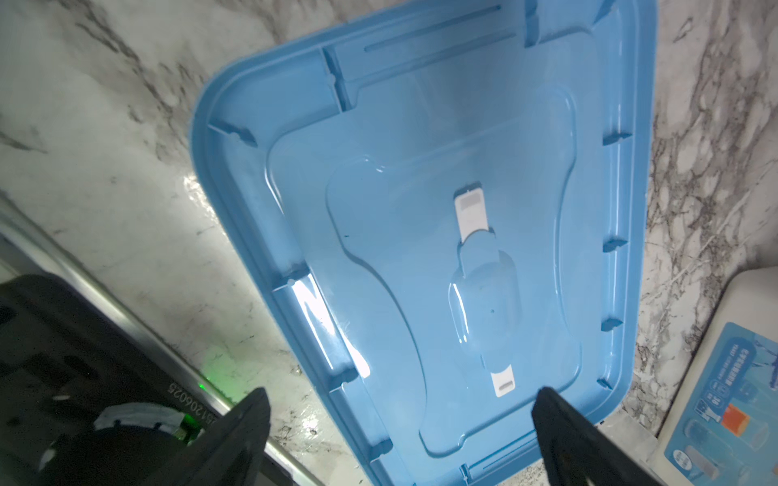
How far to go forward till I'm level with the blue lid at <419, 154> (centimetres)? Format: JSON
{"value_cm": 9.2}
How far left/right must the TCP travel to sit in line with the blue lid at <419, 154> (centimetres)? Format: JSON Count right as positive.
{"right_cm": 1.3}
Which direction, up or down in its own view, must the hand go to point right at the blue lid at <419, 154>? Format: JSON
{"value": "up"}
